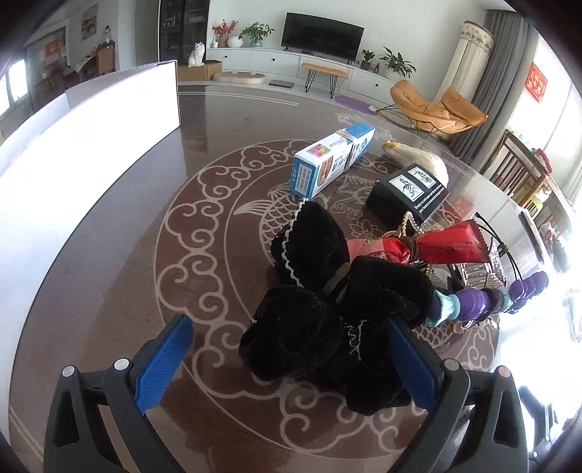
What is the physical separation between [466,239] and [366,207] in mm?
107

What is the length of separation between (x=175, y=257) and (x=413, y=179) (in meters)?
0.234

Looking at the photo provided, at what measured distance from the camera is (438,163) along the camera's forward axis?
224 millimetres

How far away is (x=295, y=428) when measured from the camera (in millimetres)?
101

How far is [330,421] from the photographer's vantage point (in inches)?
4.15

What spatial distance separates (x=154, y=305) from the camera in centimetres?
12.8

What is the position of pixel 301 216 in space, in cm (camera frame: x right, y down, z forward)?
(0.8, -1.9, 11.2)

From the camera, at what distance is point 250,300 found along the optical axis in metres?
0.142

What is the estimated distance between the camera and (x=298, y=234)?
0.111 metres

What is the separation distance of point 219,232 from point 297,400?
0.427 feet

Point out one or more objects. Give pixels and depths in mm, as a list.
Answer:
- black velvet bow [327, 320]: 102 mm

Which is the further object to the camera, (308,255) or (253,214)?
(253,214)

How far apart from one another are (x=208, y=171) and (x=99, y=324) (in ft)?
0.561

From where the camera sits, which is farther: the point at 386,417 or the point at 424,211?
the point at 424,211

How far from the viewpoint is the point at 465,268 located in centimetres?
14.7

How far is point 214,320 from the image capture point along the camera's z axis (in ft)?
0.430

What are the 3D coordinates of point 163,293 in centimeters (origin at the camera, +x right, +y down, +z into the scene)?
(-8.2, 2.7, 13.4)

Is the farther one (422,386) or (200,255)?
(200,255)
